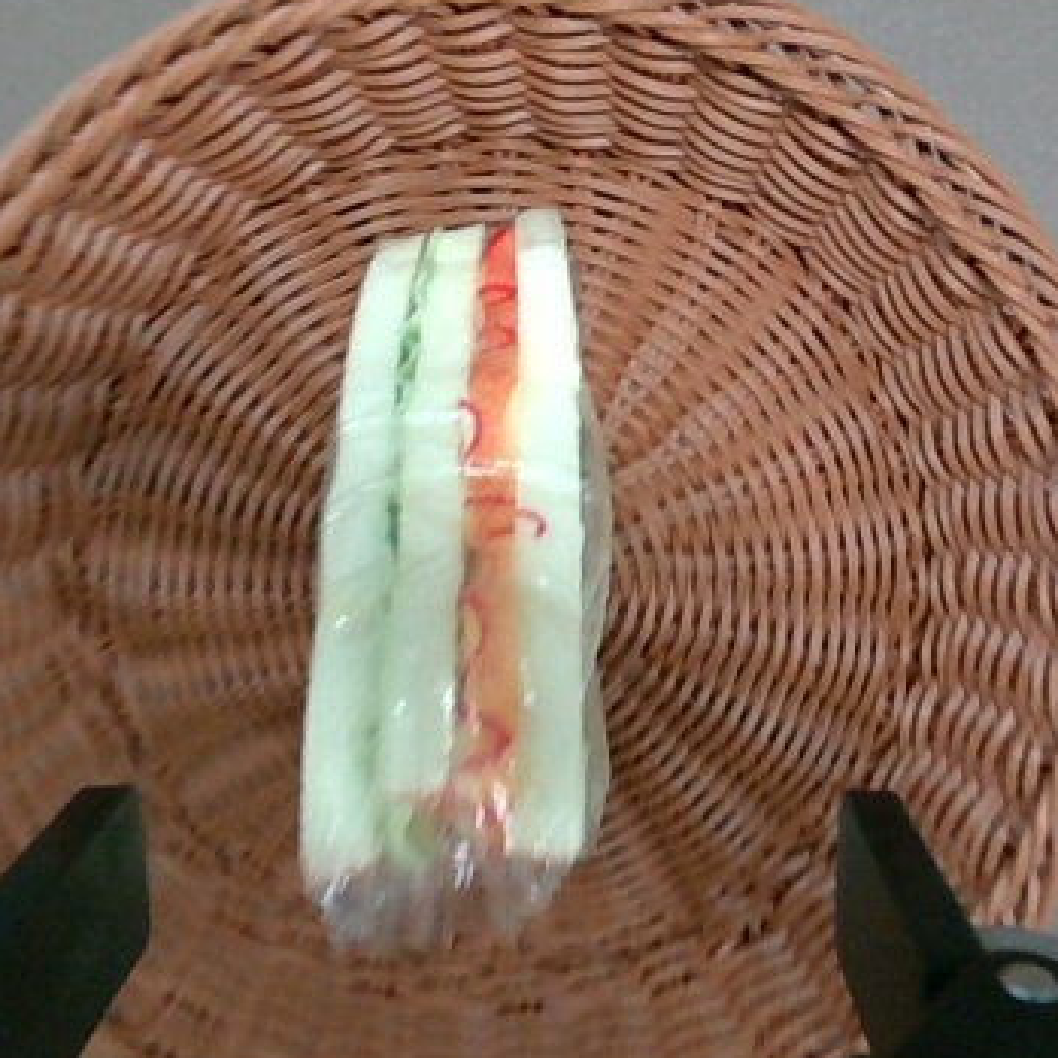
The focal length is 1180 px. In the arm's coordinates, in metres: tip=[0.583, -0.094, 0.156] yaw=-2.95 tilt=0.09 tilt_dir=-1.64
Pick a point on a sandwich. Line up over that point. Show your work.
Sandwich: at (453, 586)
Where the gripper would land: (508, 730)
Gap right in the picture ≈ -0.010 m
Gap up in the picture ≈ 0.021 m
Picture right, in the arm's axes = (cos(yaw), sin(yaw)) = (cos(-2.95), sin(-2.95)) = (-0.982, -0.190)
Picture up, in the arm's axes = (-sin(yaw), cos(yaw)) = (0.190, -0.982)
Move = gap right · picture right + gap up · picture up = -0.010 · (-0.982, -0.190) + 0.021 · (0.190, -0.982) = (0.014, -0.019) m
Target = tip + move = (0.583, -0.094) + (0.014, -0.019) = (0.597, -0.113) m
Distance to move = √(0.014² + (-0.019)²) = 0.024 m
Lined up to begin with (within 0.02 m)? 0.024 ≥ 0.02, so no
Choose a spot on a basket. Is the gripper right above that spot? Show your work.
Basket: at (883, 386)
Where the gripper would land: (508, 730)
Gap right in the picture ≈ 0.093 m
Gap up in the picture ≈ 0.051 m
Picture right, in the arm's axes = (cos(yaw), sin(yaw)) = (cos(-2.95), sin(-2.95)) = (-0.982, -0.190)
Picture up, in the arm's axes = (-sin(yaw), cos(yaw)) = (0.190, -0.982)
Move = gap right · picture right + gap up · picture up = 0.093 · (-0.982, -0.190) + 0.051 · (0.190, -0.982) = (-0.082, -0.068) m
Target = tip + move = (0.583, -0.094) + (-0.082, -0.068) = (0.501, -0.162) m
Distance to move = √((-0.082)² + (-0.068)²) = 0.107 m
Lined up (within 0.02 m)? 0.107 ≥ 0.02, so no
